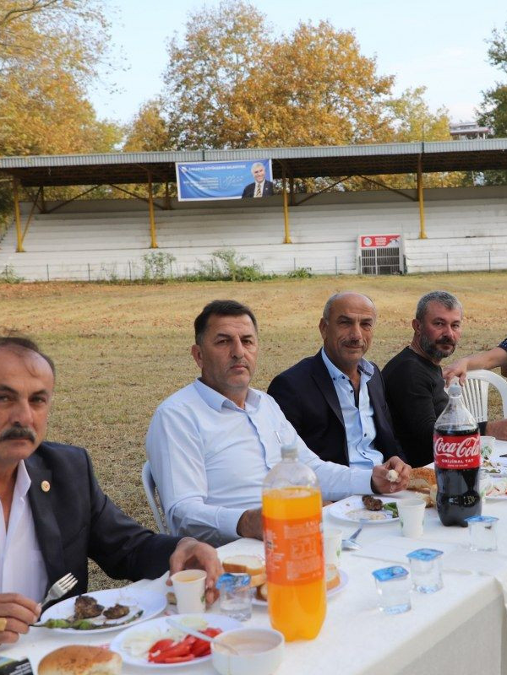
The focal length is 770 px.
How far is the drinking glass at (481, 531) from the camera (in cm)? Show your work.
Opposite edges: (483, 515), (483, 552)
Real span: about 10.0 cm
Span in the image = 552 - 515 = 37 px
Distance = focal length * real span / span in the image = 770 * 10.0 / 37 = 208.1 cm
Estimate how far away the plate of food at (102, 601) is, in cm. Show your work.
Opposite edges: (35, 623), (166, 605)
Real span: about 30.3 cm
Span in the image = sqrt((166 - 35)^2 + (623 - 605)^2) = 132 px
Distance = focal length * real span / span in the image = 770 * 30.3 / 132 = 176.8 cm
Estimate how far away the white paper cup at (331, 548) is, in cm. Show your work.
Opposite edges: (332, 526), (332, 564)
Real span: about 9.8 cm
Span in the image = 564 - 526 = 38 px
Distance = focal length * real span / span in the image = 770 * 9.8 / 38 = 198.6 cm
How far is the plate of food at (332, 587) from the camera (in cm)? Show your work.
Opposite edges: (253, 604), (348, 575)
Real span: about 23.9 cm
Span in the image = sqrt((348 - 253)^2 + (604 - 575)^2) = 99 px
Distance = focal length * real span / span in the image = 770 * 23.9 / 99 = 185.9 cm
